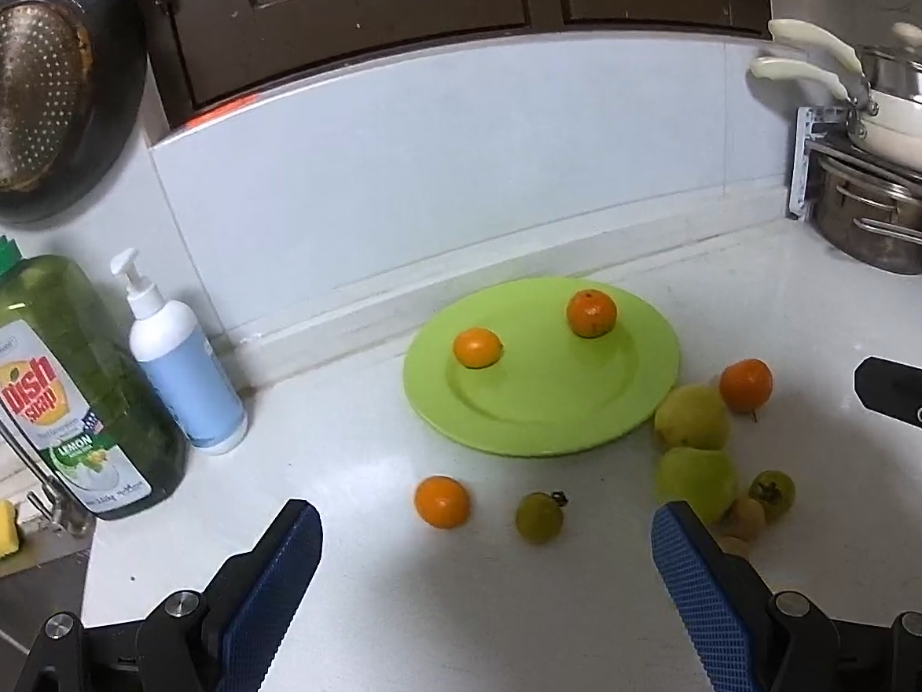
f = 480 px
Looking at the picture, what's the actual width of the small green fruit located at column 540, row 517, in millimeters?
28 millimeters
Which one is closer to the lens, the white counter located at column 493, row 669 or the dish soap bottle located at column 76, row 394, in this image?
The white counter
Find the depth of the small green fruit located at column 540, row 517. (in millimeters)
261 millimeters
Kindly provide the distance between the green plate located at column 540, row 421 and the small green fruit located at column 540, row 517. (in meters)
0.089 meters
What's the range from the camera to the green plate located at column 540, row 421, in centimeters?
33.7 centimeters
